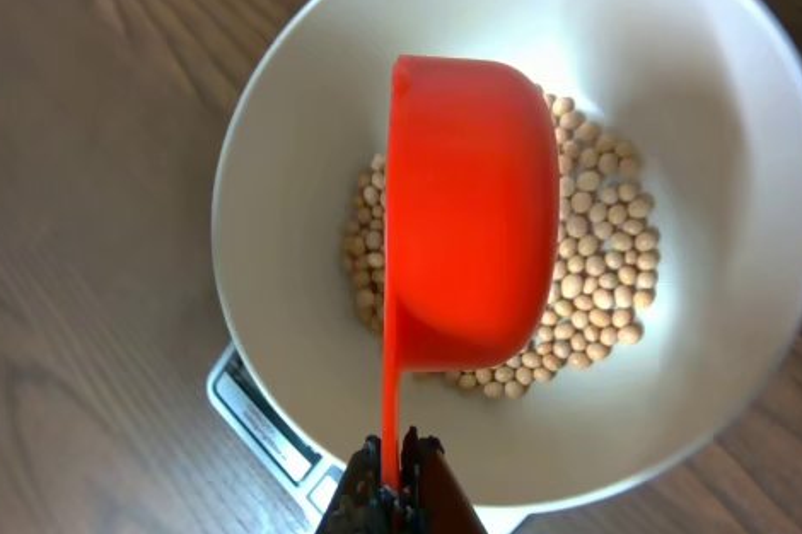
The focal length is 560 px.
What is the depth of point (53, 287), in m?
0.350
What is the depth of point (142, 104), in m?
0.334
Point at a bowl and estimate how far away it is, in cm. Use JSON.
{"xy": [676, 63], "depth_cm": 15.7}
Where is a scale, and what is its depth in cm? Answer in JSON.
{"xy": [308, 473], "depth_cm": 26.1}
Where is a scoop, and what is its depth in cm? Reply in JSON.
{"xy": [471, 210], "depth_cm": 9.2}
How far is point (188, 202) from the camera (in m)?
0.317
